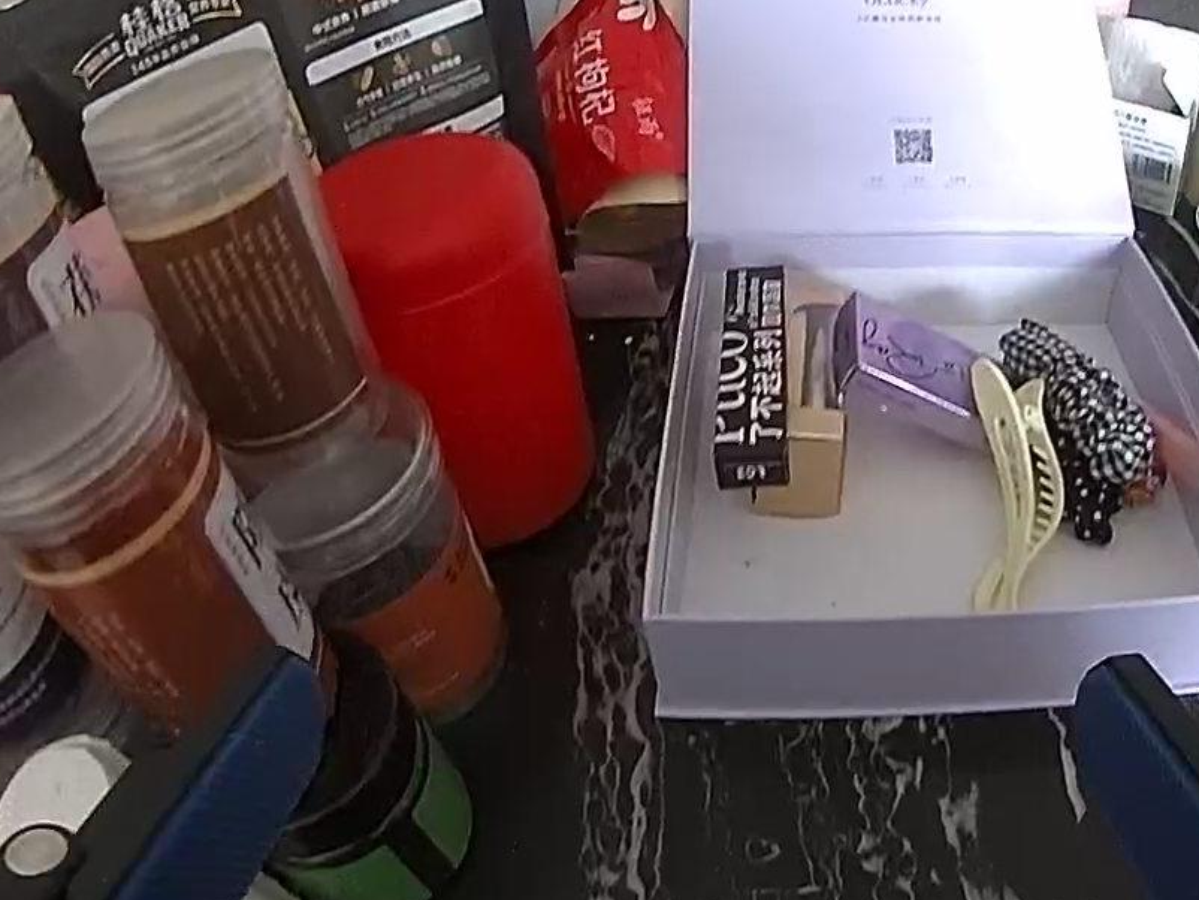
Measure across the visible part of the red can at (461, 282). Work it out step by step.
Real size ≈ 16.6 cm
Edges: (411, 136), (545, 526)
Apparent size = √((545 − 411)² + (526 − 136)²) = 412 px
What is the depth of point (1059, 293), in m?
0.442
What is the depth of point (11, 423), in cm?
15.6
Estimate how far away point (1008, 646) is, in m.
0.275
